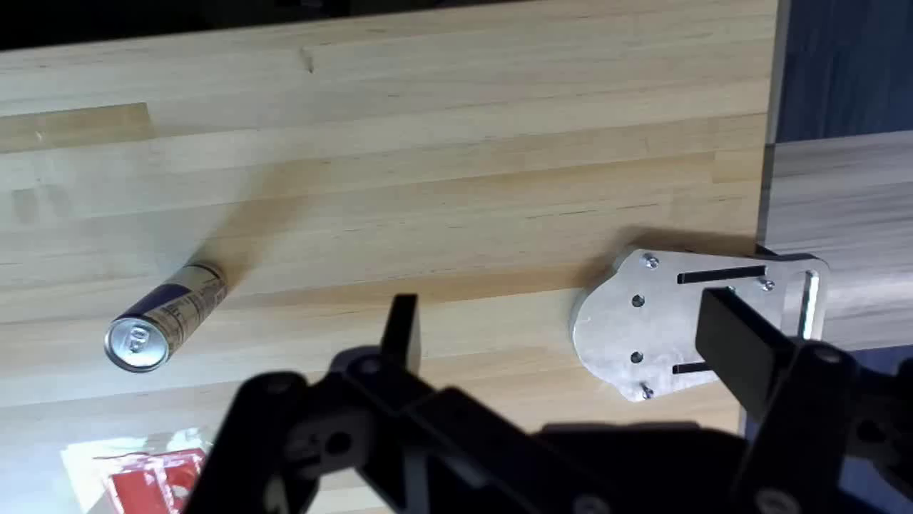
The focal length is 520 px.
Q: Can I get the width of the can located at [166, 315] (cm)? Round it.
A: 5 centimeters
Q: How big is the can located at [166, 315] along its longest side (cm)? Round it.
A: 14 centimeters
Q: checking depth order, the platform located at [685, 321] or the can located at [166, 315] nearer the camera?
A: the can
